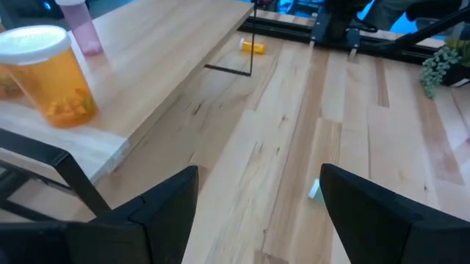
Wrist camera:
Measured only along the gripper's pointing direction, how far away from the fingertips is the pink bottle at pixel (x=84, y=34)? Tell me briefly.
Roughly 7.1in ahead of the tips.
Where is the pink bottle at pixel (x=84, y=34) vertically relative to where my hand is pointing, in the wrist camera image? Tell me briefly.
2.8in up relative to the gripper axis.
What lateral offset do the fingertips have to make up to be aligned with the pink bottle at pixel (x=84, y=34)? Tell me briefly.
7.0in to the left, more or less.
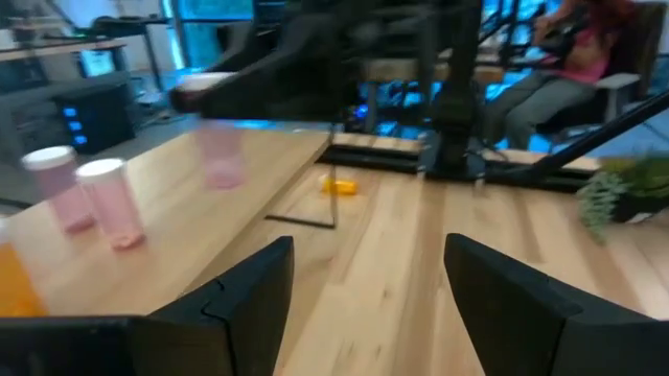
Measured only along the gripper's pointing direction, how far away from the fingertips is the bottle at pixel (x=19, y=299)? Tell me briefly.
Roughly 1.4in ahead of the tips.
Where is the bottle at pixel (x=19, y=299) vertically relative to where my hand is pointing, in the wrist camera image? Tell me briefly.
1.9in down relative to the gripper axis.
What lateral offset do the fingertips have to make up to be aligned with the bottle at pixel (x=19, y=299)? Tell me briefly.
6.4in to the left, more or less.
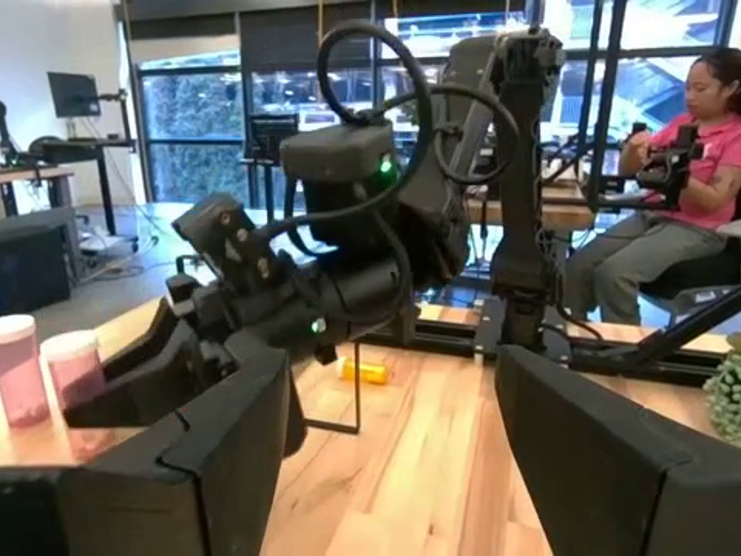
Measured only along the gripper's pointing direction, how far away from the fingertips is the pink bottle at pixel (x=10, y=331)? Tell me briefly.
Roughly 6.1in ahead of the tips.
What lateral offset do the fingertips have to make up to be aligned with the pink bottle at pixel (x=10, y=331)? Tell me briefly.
7.9in to the left, more or less.
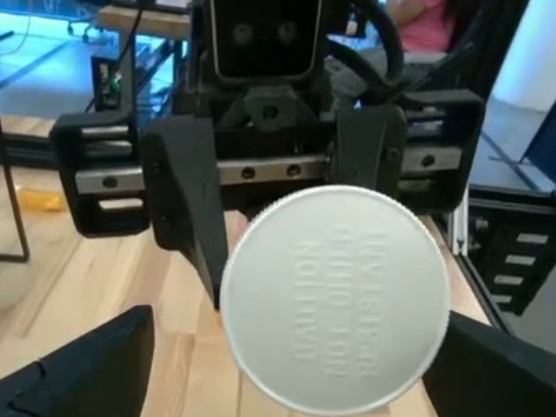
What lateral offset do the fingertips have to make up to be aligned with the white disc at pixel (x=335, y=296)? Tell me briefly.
0.3in to the right, more or less.
